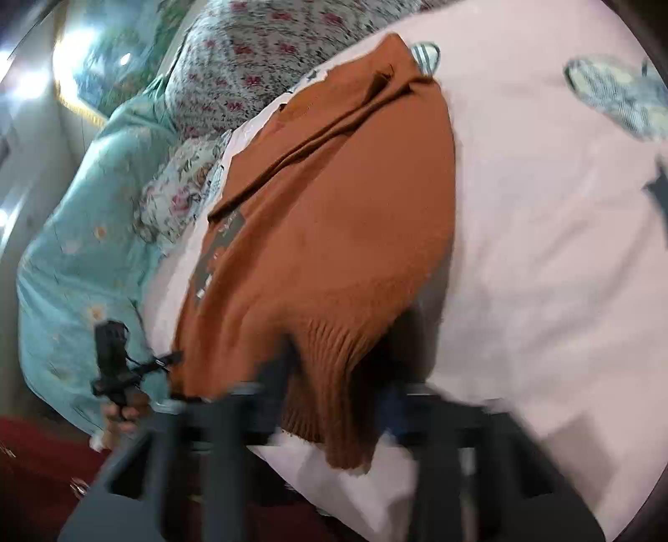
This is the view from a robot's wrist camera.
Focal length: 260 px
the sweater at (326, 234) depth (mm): 201
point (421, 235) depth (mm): 142
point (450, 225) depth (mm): 133
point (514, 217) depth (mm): 107
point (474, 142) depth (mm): 132
